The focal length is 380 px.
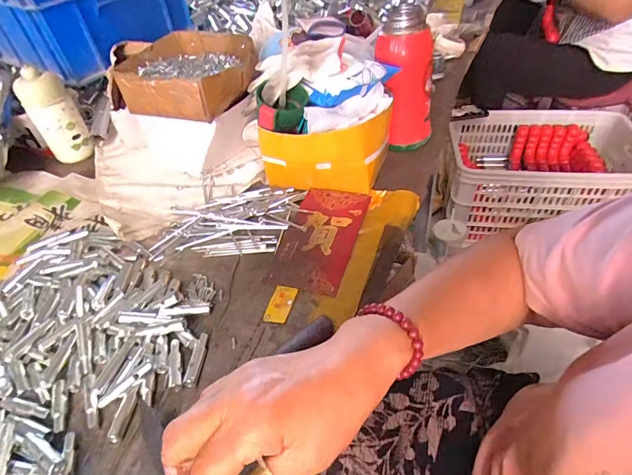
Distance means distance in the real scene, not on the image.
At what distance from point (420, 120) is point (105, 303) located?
0.49 meters

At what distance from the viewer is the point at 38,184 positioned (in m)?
0.61

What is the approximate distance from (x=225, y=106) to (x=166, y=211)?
0.17m

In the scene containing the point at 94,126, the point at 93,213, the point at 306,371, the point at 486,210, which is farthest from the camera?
the point at 486,210

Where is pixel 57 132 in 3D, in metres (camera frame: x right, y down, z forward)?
(-0.424, -0.171, 0.621)

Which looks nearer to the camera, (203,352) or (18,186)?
(203,352)

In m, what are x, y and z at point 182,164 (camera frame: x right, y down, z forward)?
(-0.221, -0.120, 0.627)

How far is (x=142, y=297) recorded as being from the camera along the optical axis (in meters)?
0.41

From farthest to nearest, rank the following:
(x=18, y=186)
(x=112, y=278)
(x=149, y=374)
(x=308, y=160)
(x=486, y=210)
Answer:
(x=486, y=210) → (x=18, y=186) → (x=308, y=160) → (x=112, y=278) → (x=149, y=374)

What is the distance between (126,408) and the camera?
12.79 inches

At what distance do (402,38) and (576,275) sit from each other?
36.2cm

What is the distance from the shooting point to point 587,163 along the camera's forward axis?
3.949 ft

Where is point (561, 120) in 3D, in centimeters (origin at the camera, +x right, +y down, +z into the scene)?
(80.8, -38.3, 124.7)

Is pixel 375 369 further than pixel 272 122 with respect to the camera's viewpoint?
No

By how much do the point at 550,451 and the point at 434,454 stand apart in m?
0.15

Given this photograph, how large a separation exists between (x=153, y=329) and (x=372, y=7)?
84.4 centimetres

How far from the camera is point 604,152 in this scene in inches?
49.72

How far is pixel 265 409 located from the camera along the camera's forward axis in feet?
0.71

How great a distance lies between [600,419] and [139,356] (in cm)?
36.5

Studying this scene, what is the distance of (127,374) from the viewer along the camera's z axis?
341mm

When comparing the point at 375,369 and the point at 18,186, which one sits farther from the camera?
the point at 18,186

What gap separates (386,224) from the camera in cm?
46.5

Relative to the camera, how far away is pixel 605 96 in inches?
53.43
